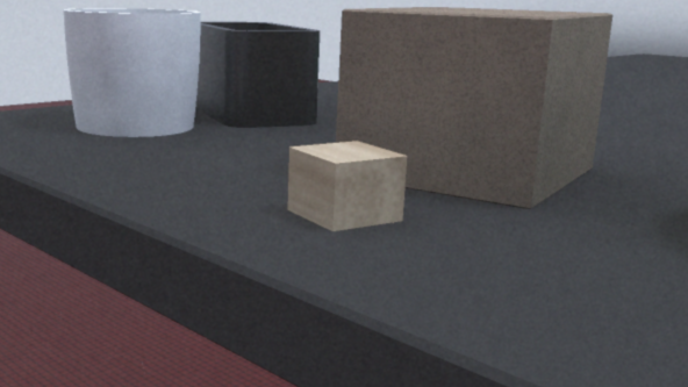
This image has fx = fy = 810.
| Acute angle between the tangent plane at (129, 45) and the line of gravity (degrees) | 2° |
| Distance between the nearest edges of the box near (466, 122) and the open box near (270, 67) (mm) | 80 millimeters |
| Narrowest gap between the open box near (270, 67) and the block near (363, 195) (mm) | 167 millimeters |
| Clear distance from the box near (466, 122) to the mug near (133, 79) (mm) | 116 millimeters |
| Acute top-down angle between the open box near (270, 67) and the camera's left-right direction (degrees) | 66° |
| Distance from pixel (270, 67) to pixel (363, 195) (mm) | 204 millimeters |
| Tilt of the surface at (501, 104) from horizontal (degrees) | 90° |
